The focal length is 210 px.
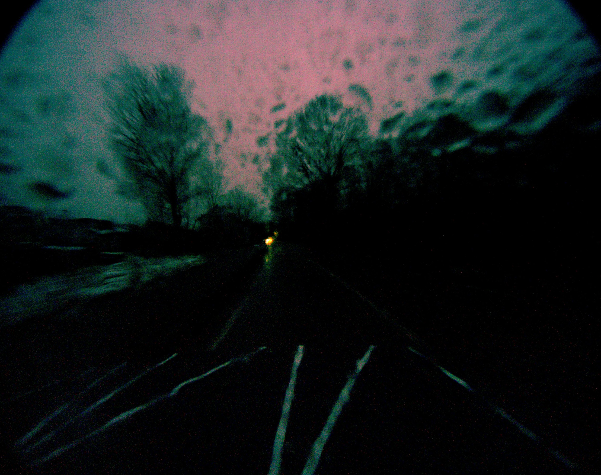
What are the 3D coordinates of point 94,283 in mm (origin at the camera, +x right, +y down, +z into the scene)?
(-7124, 1493, 7240)

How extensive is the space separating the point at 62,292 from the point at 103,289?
34.2 inches

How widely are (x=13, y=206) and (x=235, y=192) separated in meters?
32.9

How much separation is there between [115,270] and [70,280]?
2556 mm

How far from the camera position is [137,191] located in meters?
18.4

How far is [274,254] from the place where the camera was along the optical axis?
69.8 feet

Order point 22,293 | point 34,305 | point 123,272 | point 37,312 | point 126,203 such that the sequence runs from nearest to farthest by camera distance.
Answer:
point 37,312
point 34,305
point 22,293
point 123,272
point 126,203

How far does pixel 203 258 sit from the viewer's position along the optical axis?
56.0 ft

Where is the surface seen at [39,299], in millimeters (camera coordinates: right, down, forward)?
(-6900, 1564, 5544)

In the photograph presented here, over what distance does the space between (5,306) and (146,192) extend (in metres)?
16.9

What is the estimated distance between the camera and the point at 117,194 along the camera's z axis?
19721 millimetres

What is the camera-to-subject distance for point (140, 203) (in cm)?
1934

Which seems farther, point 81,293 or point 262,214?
point 262,214

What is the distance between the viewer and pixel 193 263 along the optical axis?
1456 centimetres

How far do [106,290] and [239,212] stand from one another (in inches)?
1616

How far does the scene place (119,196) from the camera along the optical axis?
19.3 metres

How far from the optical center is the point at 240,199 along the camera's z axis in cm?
4384

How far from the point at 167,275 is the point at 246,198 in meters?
34.9

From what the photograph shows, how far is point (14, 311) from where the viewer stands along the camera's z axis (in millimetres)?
4597

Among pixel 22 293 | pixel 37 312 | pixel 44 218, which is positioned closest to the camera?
pixel 37 312

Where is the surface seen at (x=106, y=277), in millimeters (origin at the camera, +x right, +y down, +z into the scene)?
(-7577, 1462, 8204)

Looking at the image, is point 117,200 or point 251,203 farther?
point 251,203
